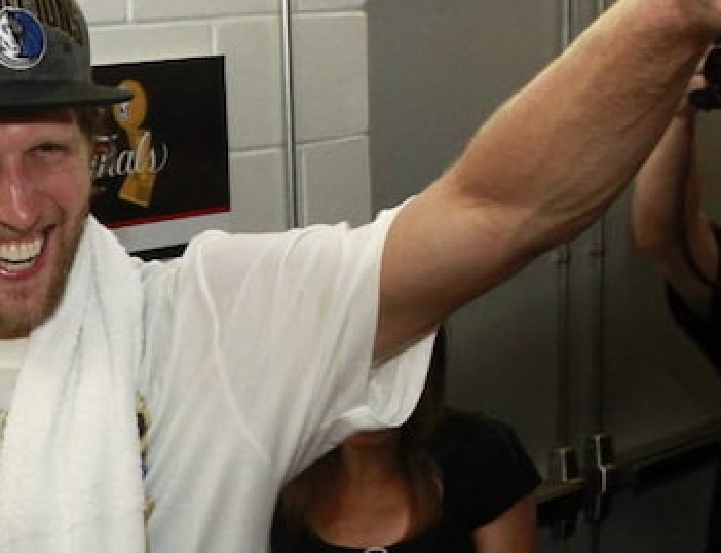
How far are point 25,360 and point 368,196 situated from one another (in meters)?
1.42

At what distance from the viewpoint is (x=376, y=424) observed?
5.36ft

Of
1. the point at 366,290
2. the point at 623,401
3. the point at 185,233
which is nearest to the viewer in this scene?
the point at 366,290

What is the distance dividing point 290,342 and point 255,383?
0.06 m

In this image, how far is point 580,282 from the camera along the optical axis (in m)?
3.71

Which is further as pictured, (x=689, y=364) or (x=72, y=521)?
(x=689, y=364)

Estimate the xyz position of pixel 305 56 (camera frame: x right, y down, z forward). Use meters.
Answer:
(-0.09, -0.37, 2.85)

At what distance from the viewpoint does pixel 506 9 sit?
11.5ft

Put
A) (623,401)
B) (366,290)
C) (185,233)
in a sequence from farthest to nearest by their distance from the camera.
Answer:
(623,401) > (185,233) > (366,290)

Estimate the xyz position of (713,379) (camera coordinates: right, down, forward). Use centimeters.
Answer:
(85, 25, 418)

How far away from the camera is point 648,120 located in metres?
1.31

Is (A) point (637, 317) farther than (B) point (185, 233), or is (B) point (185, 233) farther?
(A) point (637, 317)

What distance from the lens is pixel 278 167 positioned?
282cm

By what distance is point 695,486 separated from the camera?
413 cm

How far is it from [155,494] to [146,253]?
101 cm

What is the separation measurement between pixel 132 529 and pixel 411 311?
0.34 meters

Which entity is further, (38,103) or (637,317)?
(637,317)

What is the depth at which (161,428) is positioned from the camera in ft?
5.43

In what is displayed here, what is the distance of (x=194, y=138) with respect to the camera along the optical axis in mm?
2651

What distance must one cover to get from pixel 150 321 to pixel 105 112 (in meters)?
0.89

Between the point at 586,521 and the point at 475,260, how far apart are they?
7.86 ft

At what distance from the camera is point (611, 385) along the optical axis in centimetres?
384

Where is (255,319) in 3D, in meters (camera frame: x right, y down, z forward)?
(-0.10, 0.04, 1.63)
